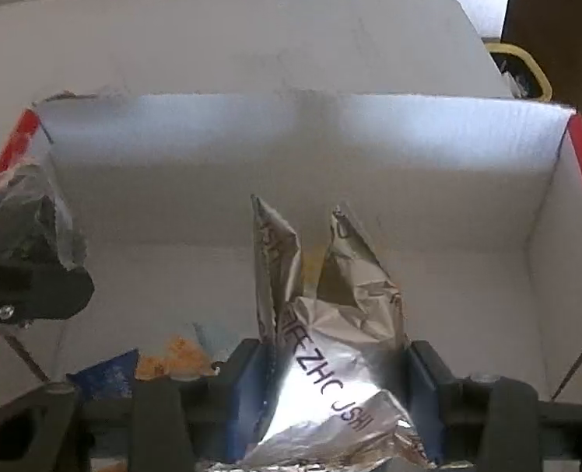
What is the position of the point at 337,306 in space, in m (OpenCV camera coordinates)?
(0.011, 0.017, 0.142)

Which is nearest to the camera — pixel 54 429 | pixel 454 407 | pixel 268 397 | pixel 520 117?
pixel 54 429

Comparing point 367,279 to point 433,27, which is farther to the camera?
point 433,27

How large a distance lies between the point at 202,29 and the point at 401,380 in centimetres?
46.4

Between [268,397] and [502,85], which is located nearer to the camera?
[268,397]

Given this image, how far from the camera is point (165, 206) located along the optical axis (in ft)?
1.082

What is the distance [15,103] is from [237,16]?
0.226 m

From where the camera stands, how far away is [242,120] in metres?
0.281

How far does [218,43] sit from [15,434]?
0.471 meters

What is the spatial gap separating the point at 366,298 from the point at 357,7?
464 millimetres

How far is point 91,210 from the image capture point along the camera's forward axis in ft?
1.096

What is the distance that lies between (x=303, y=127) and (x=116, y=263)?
149 mm

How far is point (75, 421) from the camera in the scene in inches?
3.22

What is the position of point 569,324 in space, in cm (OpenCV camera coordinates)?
(13.2, 4.3, 25.2)

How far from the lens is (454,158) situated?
0.940ft

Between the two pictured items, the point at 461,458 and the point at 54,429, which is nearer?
the point at 54,429

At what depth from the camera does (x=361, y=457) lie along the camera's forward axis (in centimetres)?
14.0

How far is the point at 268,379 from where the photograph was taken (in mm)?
133

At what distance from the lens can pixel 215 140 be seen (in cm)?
29.1

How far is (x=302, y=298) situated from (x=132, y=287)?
218 mm

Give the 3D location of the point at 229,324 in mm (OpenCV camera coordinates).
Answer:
(-34, 49, 317)

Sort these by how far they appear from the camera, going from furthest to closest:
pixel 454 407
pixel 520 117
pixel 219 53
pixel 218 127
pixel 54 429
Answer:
pixel 219 53 → pixel 218 127 → pixel 520 117 → pixel 454 407 → pixel 54 429

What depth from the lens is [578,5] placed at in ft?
6.725
